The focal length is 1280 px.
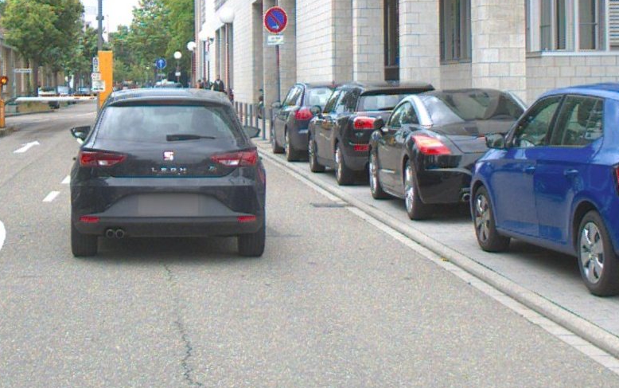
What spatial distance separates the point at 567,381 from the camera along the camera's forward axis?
7016 mm

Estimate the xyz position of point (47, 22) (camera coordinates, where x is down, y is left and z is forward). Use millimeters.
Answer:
(-9737, 15760, 75873)

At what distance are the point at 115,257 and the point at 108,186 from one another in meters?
0.89

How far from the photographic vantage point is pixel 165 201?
33.9 ft

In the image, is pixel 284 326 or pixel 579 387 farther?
pixel 284 326

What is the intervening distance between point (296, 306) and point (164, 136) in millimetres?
2180

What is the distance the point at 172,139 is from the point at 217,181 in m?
0.50

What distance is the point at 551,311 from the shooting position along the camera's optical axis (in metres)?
9.07

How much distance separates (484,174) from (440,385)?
5309 mm

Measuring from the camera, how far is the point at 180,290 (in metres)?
9.56

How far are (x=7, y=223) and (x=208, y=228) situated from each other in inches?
158

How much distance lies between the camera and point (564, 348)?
7779 mm

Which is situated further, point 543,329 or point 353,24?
point 353,24

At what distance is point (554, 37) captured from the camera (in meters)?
25.5

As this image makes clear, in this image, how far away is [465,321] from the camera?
860cm

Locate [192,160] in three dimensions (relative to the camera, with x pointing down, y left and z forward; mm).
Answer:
(-261, 968, 10544)

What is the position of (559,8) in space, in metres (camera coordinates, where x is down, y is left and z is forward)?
(-3.80, -5.34, 27.84)

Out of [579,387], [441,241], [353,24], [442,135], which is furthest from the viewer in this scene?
[353,24]

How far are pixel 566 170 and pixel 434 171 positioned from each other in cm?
407

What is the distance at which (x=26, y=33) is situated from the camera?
244ft

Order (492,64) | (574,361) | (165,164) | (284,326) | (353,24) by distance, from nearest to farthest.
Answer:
(574,361) → (284,326) → (165,164) → (492,64) → (353,24)

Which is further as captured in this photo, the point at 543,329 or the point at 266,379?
the point at 543,329

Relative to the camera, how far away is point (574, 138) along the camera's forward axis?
9367mm
